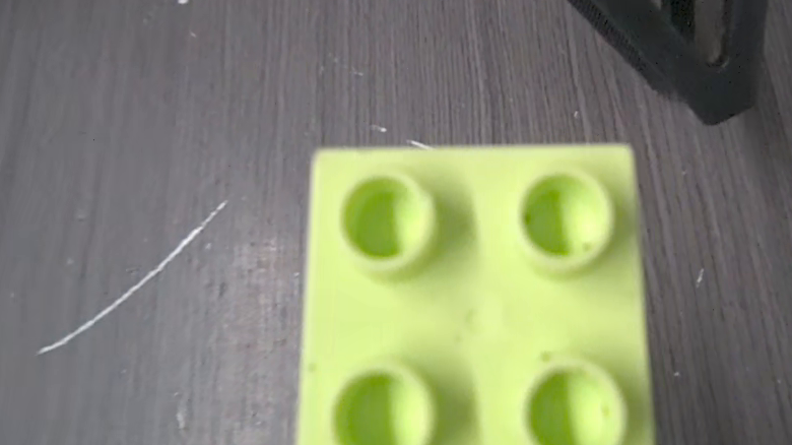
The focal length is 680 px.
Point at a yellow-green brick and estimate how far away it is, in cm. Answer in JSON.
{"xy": [475, 405], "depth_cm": 6.9}
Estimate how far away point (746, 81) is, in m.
0.189
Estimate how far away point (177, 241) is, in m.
0.252
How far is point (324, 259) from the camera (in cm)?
7.2
